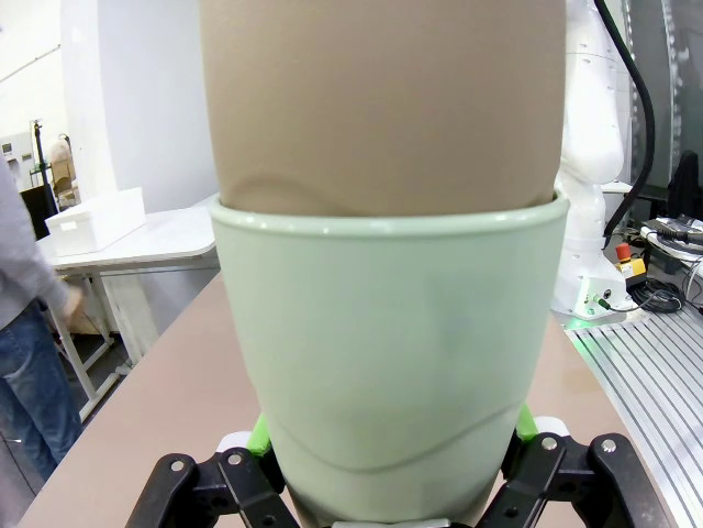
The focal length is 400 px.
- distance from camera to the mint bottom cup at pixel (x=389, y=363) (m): 0.065
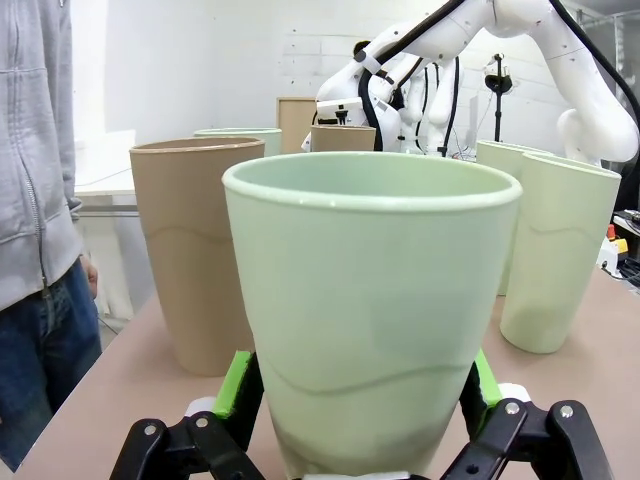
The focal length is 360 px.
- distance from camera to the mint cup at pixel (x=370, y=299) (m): 0.066
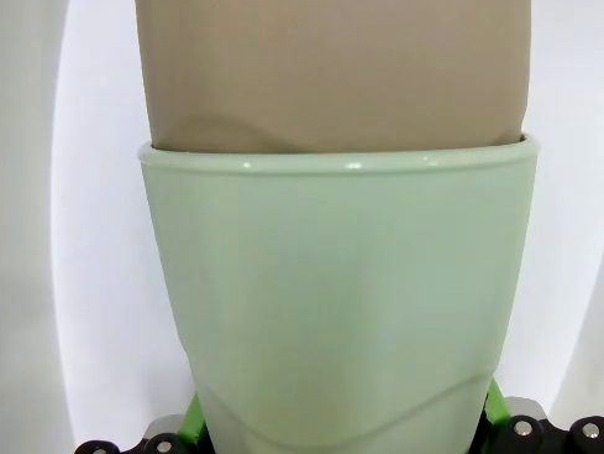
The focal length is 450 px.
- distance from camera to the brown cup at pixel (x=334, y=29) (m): 0.052
